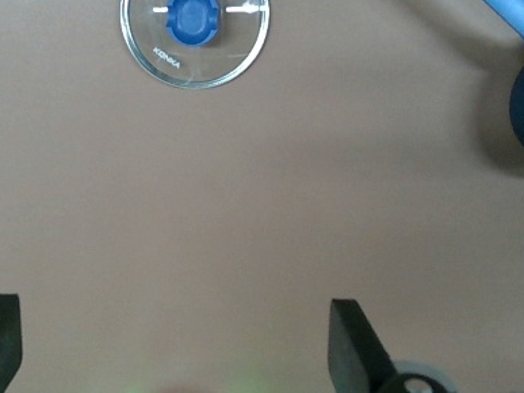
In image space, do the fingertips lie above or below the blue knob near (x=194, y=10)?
Below.

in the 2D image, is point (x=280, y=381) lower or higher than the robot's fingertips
Lower.

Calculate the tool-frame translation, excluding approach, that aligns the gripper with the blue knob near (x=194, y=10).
Left: 6 millimetres; up: 155 millimetres.

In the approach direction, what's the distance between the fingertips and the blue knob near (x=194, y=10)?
410 millimetres.

